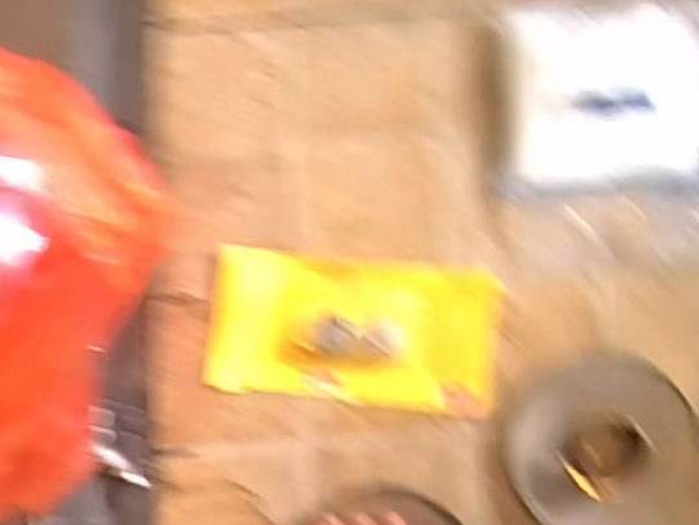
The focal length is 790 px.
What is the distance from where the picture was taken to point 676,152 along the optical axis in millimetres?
495

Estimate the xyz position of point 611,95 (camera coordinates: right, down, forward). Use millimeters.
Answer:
(170, -109, 501)

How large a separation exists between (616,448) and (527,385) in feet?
0.22

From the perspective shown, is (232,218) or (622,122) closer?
(622,122)

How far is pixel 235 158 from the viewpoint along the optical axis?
1.847 ft

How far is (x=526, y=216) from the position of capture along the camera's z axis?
521mm

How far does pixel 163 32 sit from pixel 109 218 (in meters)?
0.25

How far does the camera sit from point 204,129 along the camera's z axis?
22.34 inches

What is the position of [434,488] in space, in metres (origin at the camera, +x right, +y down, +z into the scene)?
(0.054, 0.142, 0.493)

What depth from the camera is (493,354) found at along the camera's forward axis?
50.5 centimetres

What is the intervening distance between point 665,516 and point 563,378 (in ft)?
0.34

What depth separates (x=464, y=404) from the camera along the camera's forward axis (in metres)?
0.50

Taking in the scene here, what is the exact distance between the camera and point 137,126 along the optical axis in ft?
1.88

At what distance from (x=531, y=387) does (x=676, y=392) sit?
0.09m

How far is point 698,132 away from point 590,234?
95 millimetres

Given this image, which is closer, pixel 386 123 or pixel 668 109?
pixel 668 109

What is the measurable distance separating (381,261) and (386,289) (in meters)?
0.02

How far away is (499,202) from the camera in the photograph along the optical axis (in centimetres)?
52.4

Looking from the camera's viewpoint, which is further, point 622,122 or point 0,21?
point 0,21

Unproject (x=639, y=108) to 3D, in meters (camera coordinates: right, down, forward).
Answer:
(0.189, -0.100, 0.499)

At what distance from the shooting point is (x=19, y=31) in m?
0.58
